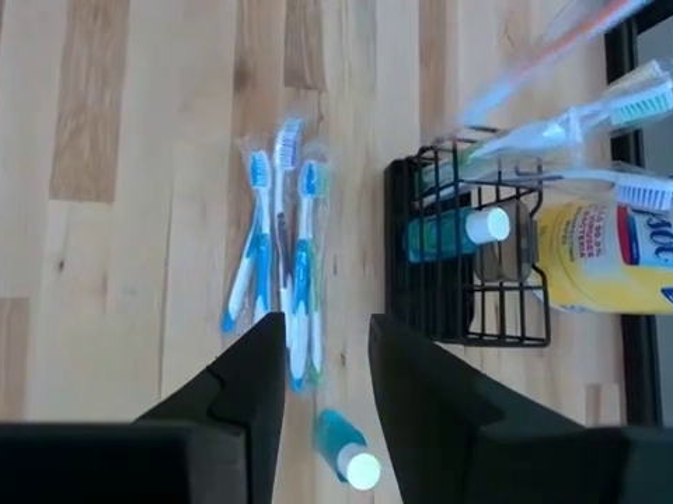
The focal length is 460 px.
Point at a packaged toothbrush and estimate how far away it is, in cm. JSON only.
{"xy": [314, 177], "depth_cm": 36.0}
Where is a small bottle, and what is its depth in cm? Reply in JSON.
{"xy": [338, 440], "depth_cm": 31.5}
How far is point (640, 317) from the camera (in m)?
0.442
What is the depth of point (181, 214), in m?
0.360
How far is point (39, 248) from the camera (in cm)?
33.1
